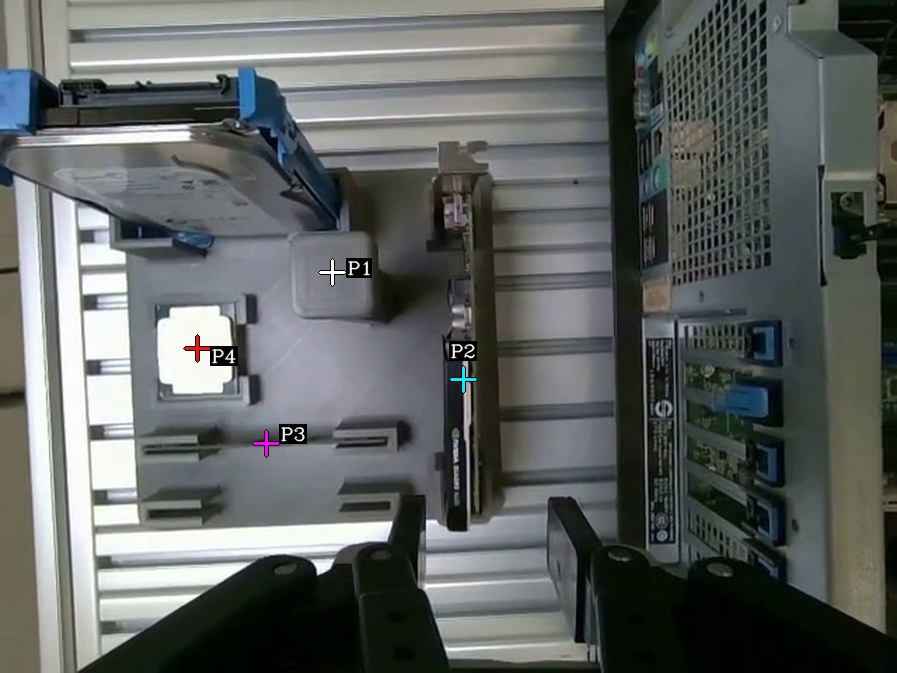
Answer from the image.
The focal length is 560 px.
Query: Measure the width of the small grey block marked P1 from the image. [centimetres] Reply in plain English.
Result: In reality, the small grey block marked P1 is 2.9 cm wide.
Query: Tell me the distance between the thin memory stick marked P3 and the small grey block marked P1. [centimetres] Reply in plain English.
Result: A straight line from the thin memory stick marked P3 to the small grey block marked P1 would be 17.5 cm long.
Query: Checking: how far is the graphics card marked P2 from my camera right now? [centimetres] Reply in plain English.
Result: The graphics card marked P2 appears at a camera distance of 25.3 cm.
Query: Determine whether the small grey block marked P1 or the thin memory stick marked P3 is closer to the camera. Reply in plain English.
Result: The small grey block marked P1 and the thin memory stick marked P3 differ in depth, and the closer of them is the small grey block.
